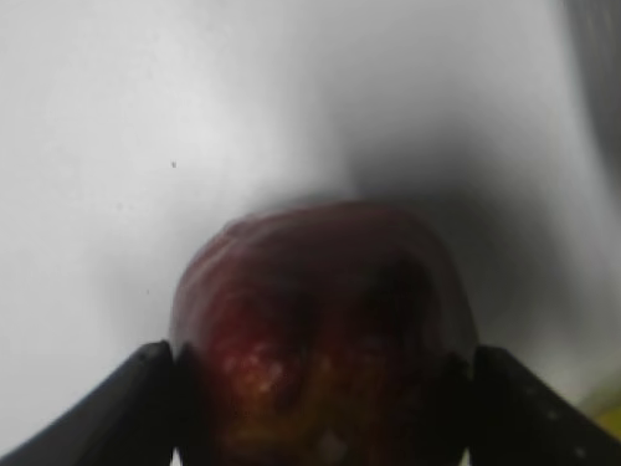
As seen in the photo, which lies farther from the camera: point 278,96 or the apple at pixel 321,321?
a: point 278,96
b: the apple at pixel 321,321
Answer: a: point 278,96
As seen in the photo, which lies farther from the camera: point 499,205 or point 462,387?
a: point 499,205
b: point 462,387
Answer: a: point 499,205
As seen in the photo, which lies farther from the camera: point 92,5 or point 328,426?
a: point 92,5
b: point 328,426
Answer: a: point 92,5
